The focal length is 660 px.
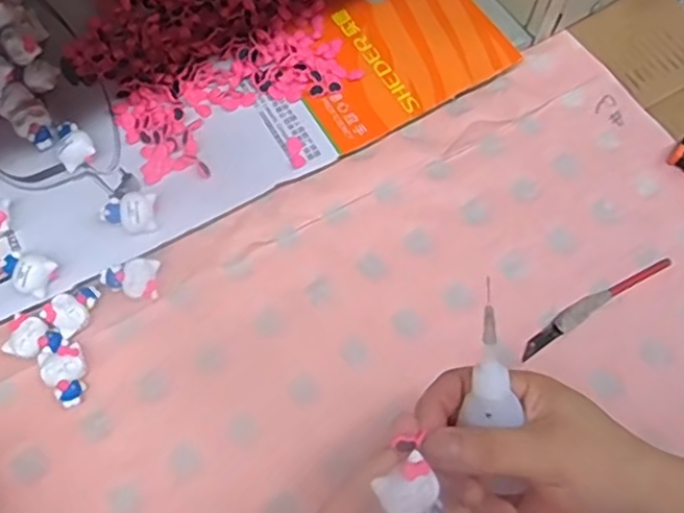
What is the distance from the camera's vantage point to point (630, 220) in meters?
0.47

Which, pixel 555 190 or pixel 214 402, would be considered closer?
pixel 214 402

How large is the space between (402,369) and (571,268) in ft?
0.44

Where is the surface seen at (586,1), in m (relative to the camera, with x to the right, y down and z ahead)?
(0.193, -0.202, 0.535)

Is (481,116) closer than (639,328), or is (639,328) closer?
(639,328)

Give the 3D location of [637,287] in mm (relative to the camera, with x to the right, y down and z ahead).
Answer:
(190, 20, 439)

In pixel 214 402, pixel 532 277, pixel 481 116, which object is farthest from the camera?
pixel 481 116

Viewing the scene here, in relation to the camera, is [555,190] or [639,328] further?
[555,190]

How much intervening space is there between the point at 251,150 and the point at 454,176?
14.3 centimetres

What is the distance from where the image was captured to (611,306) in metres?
0.43

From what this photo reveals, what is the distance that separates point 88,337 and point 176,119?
163 mm

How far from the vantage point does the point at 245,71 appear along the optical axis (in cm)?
47.9

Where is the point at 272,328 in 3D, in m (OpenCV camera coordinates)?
(-0.044, 0.046, 0.413)

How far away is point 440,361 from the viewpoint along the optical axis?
42.2 centimetres

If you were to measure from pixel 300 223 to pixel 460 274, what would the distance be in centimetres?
11.2

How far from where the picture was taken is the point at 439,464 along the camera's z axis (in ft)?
0.98

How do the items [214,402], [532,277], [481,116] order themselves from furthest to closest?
[481,116]
[532,277]
[214,402]

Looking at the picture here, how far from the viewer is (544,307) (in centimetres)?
43.7

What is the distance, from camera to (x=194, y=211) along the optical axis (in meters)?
0.43

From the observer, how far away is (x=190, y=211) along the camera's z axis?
1.416 feet

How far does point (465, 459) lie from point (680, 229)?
0.26m

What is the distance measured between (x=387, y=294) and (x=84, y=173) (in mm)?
221

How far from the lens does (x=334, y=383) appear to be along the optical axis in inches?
16.08
